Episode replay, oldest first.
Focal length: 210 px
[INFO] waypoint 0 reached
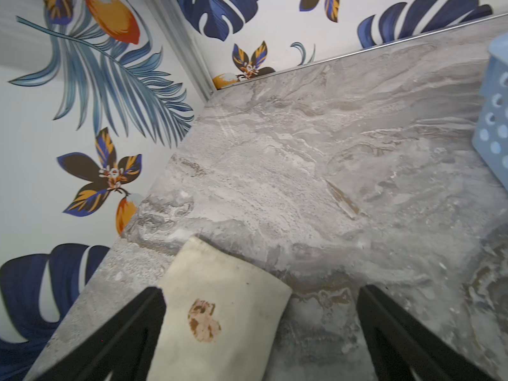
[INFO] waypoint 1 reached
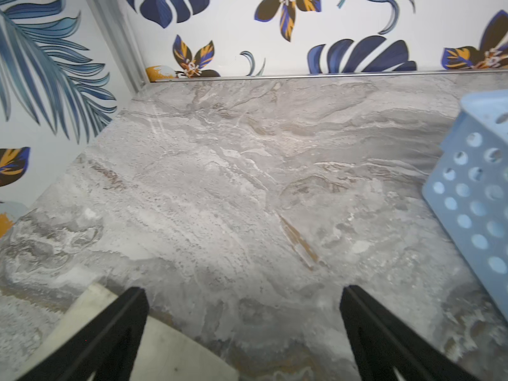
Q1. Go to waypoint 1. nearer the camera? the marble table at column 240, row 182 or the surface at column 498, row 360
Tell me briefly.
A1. It's the surface at column 498, row 360.

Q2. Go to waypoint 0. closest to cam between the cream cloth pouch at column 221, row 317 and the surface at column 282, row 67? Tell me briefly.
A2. The cream cloth pouch at column 221, row 317 sits closer.

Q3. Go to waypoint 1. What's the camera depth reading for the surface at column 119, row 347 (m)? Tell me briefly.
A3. Close to 0.083 m.

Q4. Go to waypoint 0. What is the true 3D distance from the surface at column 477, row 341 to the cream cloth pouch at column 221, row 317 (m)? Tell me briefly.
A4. It comes to 0.161 m.

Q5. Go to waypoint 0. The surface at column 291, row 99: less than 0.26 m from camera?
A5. No

